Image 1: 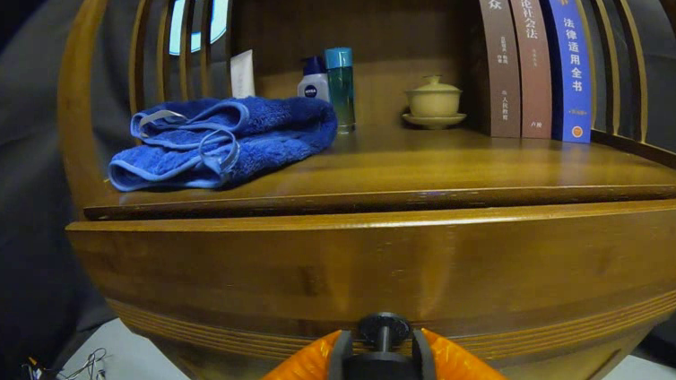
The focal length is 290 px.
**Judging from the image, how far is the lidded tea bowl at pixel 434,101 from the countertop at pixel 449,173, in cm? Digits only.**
22.5

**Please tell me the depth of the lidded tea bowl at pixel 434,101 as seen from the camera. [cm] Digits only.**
34.2

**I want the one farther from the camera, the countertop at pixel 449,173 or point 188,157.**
point 188,157

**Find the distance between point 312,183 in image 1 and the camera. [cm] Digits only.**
16.9

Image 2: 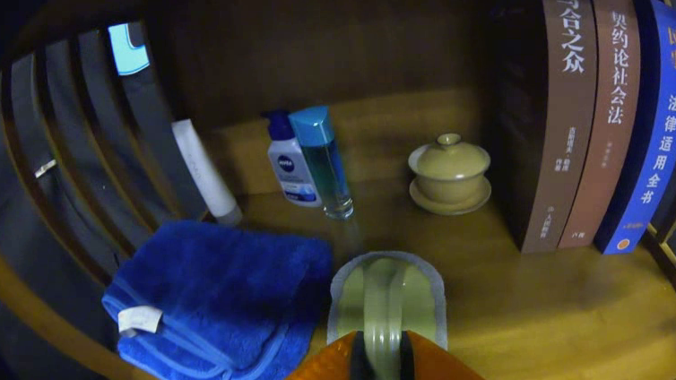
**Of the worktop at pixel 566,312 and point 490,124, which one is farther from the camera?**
point 490,124

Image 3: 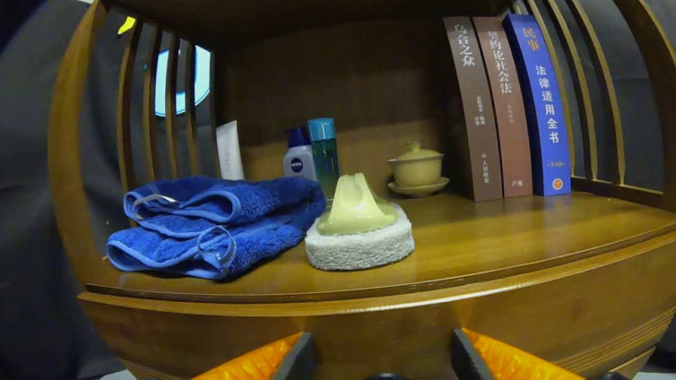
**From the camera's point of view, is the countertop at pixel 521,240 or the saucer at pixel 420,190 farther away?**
saucer

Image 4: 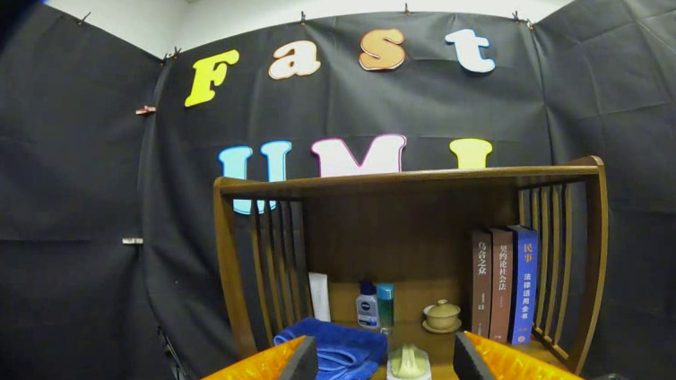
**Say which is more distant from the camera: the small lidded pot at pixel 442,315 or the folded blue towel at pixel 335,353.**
small lidded pot

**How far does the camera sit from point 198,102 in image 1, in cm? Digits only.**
29.9

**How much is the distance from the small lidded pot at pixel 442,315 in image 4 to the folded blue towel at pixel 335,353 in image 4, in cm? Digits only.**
25.7

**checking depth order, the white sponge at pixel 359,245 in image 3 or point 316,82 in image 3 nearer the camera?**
white sponge at pixel 359,245 in image 3

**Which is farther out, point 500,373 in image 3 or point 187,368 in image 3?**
point 187,368 in image 3

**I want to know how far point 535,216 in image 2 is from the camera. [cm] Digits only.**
18.9

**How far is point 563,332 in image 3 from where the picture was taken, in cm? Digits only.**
11.0

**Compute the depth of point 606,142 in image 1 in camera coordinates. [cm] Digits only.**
22.3

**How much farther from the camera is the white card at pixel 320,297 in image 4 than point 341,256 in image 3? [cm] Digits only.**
48.0

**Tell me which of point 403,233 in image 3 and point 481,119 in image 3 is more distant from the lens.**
point 481,119 in image 3

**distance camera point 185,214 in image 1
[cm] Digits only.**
16.5

